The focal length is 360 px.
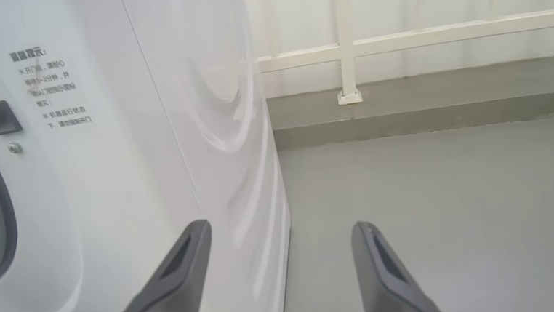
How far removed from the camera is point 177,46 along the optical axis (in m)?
0.308

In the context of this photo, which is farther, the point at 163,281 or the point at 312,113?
the point at 312,113

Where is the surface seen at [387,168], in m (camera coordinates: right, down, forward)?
(0.290, 0.033, 0.967)

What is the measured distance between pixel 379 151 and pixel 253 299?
2.389 ft

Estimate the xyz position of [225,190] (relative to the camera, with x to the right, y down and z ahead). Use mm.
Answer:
(-56, 36, 373)

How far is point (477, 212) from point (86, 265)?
752 mm

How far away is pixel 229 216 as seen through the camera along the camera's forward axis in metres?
0.377

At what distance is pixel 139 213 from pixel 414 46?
1063 millimetres

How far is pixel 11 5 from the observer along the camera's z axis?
18.8 centimetres

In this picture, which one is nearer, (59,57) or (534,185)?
(59,57)

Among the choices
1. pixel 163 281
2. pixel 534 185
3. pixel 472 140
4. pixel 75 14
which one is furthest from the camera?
pixel 472 140

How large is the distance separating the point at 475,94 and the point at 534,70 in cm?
23.5

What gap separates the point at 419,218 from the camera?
2.548 ft

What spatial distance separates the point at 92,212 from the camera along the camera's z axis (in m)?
0.255

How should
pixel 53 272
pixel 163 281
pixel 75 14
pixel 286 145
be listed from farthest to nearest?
pixel 286 145 → pixel 53 272 → pixel 75 14 → pixel 163 281

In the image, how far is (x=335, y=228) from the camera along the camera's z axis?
0.800 m

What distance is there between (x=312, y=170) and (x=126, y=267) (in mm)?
786

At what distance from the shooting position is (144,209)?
249mm

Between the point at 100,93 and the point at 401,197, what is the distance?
0.765 meters

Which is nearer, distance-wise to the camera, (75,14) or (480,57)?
(75,14)

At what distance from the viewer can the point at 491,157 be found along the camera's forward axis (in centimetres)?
91.7

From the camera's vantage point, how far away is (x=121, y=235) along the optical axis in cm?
26.4

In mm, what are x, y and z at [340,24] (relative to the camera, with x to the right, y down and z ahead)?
(175, -369, 1066)
